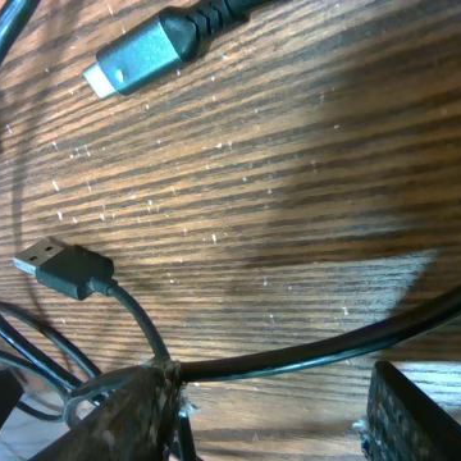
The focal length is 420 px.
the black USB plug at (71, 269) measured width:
15 mm.
